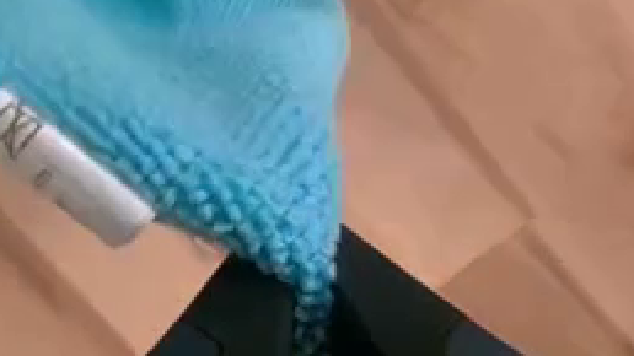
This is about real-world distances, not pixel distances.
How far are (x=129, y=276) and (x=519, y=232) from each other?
0.125m

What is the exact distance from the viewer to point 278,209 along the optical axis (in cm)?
9.2

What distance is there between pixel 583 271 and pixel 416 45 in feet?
0.305

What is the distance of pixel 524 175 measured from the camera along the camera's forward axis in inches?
10.11

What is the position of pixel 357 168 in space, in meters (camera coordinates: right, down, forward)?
(0.012, -0.003, 0.250)

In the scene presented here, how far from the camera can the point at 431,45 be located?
0.241 m

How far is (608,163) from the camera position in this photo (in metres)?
0.259

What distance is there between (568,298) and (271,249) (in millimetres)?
201

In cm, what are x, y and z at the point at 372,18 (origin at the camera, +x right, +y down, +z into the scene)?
(1.6, -4.8, 23.7)

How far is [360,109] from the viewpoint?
24.5 centimetres

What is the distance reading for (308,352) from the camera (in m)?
0.092

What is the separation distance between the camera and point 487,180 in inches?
10.08

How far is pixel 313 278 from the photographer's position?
0.089m

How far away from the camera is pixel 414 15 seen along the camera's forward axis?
0.781 ft

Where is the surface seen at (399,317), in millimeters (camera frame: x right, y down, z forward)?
(7, 13, 77)
